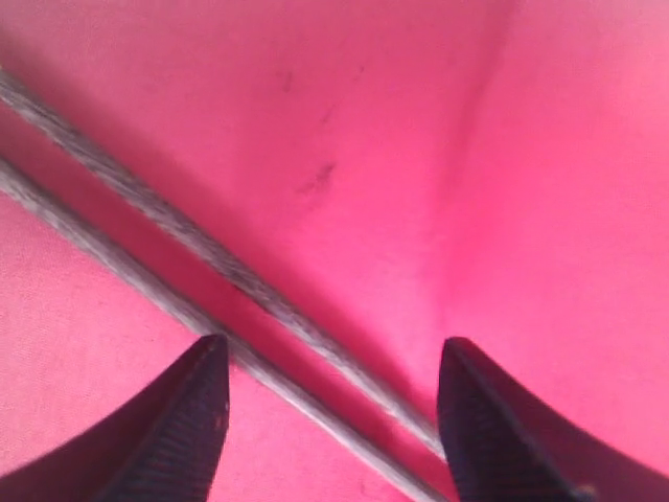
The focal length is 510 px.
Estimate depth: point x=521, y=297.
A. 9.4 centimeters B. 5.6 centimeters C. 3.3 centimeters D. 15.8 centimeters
D
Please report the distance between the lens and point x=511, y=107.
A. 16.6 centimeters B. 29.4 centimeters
A
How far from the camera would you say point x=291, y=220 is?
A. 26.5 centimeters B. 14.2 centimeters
B
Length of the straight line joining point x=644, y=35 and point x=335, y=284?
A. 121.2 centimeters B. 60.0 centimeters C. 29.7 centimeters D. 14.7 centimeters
D
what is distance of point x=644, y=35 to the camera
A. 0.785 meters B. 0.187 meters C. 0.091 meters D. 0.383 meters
B
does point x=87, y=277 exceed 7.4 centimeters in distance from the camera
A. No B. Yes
B
